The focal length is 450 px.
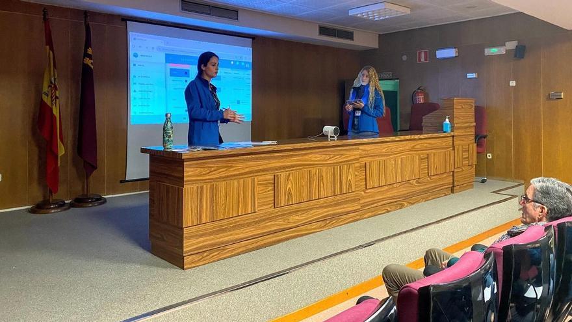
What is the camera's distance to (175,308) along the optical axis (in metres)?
2.24

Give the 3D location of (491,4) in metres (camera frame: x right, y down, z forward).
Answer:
(2.68, -2.03, 5.82)

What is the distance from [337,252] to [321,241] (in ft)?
0.93

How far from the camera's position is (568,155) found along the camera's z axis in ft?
19.5

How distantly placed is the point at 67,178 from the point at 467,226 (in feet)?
14.2

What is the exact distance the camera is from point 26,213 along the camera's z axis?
4.48 metres

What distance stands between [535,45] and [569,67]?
533mm

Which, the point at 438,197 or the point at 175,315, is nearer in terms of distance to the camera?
the point at 175,315

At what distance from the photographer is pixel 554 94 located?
5973 mm

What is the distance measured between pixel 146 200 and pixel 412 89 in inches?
184

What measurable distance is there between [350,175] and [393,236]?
0.65 m

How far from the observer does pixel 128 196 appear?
17.8 ft

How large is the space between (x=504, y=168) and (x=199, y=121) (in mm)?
4778

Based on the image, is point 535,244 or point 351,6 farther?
point 351,6

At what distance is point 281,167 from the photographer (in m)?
3.26

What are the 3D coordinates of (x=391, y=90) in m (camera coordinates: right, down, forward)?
(1.84, -1.23, 7.77)

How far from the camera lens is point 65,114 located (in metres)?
5.04

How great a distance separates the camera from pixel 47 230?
375 cm

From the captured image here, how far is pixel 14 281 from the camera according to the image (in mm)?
2582

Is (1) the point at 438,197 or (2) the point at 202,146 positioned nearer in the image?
(2) the point at 202,146

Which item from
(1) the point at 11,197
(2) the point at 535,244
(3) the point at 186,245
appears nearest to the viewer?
(2) the point at 535,244

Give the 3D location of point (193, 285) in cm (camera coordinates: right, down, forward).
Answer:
(-52, 70, 251)

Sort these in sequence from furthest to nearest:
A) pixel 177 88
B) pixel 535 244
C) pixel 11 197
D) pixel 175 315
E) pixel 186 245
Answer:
1. pixel 177 88
2. pixel 11 197
3. pixel 186 245
4. pixel 175 315
5. pixel 535 244
